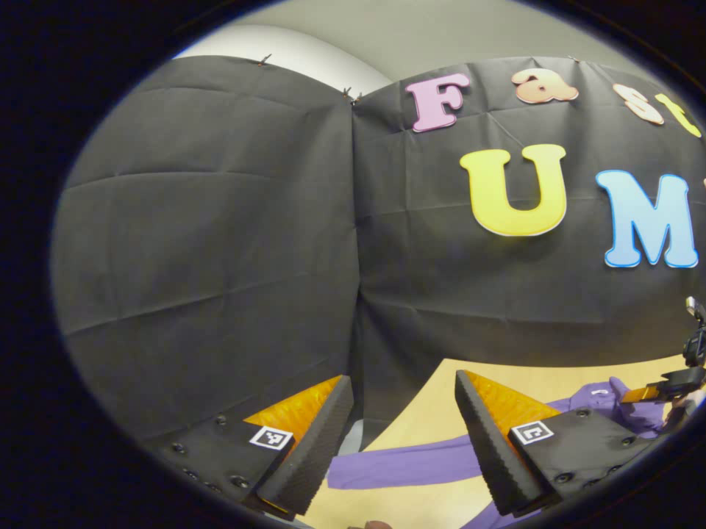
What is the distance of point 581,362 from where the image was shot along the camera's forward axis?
425mm

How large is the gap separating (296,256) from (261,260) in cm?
16.4

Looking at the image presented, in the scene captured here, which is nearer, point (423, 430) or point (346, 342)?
point (423, 430)

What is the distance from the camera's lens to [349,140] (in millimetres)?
1245

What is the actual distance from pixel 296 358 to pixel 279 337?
0.12 m

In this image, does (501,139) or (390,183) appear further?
(390,183)

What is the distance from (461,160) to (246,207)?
0.84 meters

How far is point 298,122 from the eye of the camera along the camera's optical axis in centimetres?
96.8

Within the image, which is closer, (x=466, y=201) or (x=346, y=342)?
(x=466, y=201)

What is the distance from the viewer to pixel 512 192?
2.087ft

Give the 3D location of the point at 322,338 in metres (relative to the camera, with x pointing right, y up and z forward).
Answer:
(-0.142, -0.357, 0.967)

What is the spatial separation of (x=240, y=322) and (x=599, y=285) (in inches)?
45.71

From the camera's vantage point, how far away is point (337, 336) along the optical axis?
1.03 m

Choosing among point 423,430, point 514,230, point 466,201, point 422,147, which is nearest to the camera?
point 423,430

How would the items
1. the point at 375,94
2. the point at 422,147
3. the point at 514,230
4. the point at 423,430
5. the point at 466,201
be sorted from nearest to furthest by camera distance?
the point at 423,430, the point at 514,230, the point at 466,201, the point at 422,147, the point at 375,94

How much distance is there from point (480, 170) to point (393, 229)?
0.48 metres

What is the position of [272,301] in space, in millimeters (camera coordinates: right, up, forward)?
(-302, -151, 827)

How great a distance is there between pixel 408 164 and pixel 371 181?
0.23 meters

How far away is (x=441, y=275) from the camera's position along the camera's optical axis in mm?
843

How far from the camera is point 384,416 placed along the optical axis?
111.6 centimetres

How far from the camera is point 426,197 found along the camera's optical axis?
903 mm

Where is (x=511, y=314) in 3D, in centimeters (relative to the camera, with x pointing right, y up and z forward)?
(51.1, -19.0, 62.6)

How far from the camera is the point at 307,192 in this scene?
100.5 cm
